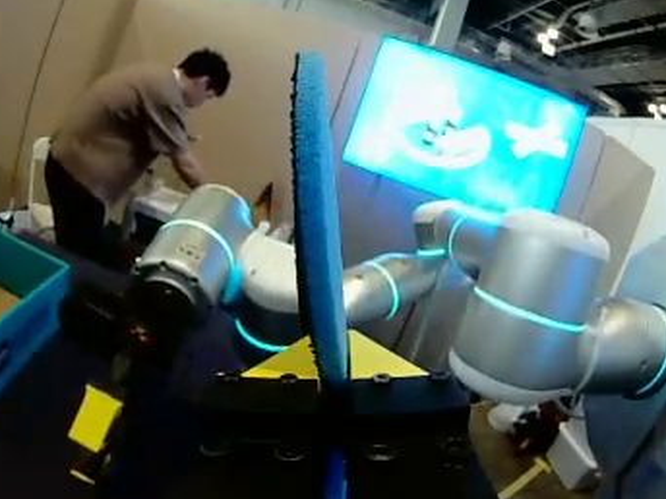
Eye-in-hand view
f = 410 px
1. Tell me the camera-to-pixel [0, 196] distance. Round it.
around 2.0 metres
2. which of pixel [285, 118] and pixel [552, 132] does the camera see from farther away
pixel [285, 118]
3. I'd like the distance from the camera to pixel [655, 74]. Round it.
around 4.6 metres
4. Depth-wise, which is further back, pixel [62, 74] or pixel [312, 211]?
pixel [62, 74]
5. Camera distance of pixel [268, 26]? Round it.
around 2.1 metres
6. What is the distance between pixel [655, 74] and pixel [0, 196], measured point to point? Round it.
around 8.2 metres
